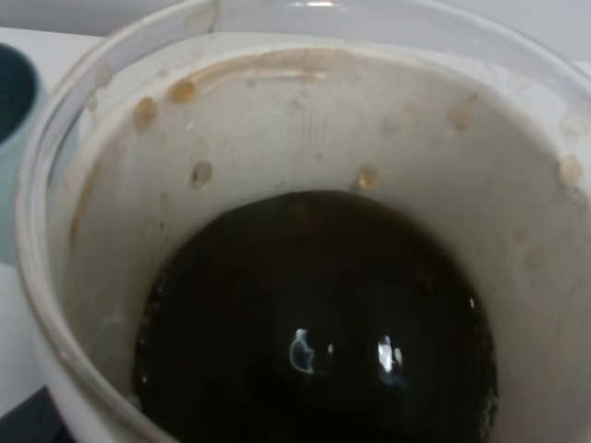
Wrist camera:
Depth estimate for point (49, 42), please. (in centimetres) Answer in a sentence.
Relative to the camera, point (49, 42) sits at a depth of 39.1 cm.

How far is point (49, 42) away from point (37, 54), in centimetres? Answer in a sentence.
A straight line from point (49, 42) to point (37, 54) would be 1.4 cm long.

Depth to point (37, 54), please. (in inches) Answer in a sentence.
In camera coordinates, point (37, 54) has a depth of 15.1 in.

